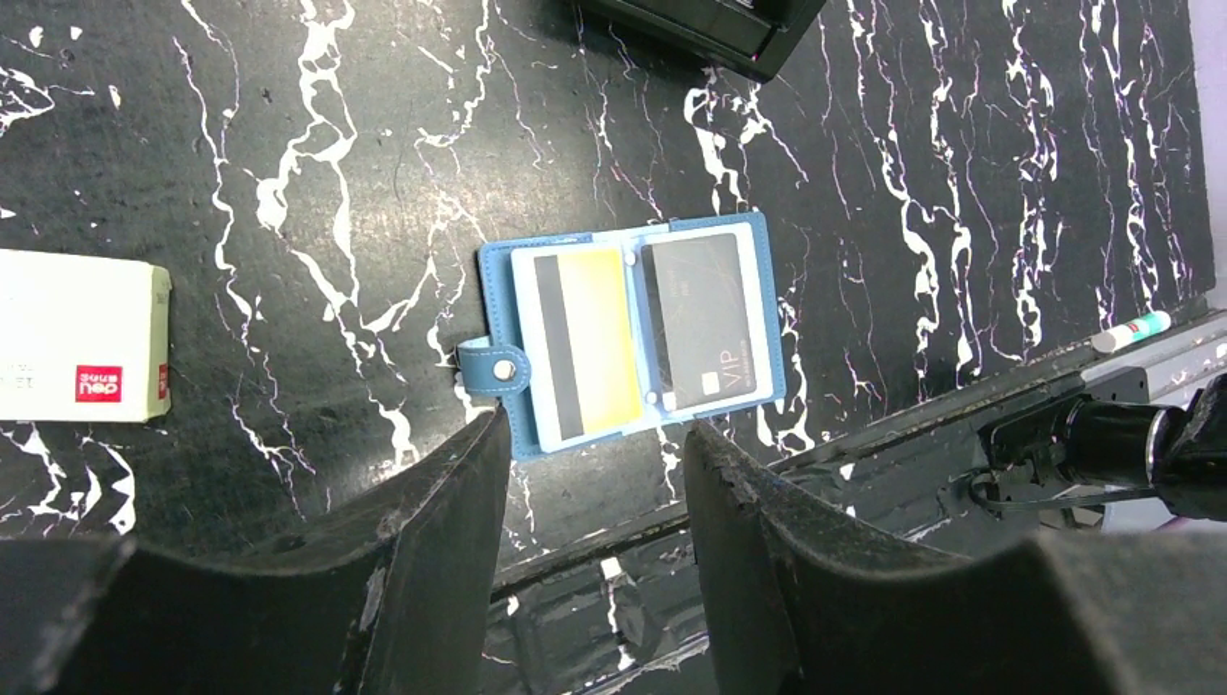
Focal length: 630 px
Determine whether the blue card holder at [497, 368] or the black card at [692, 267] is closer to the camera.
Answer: The blue card holder.
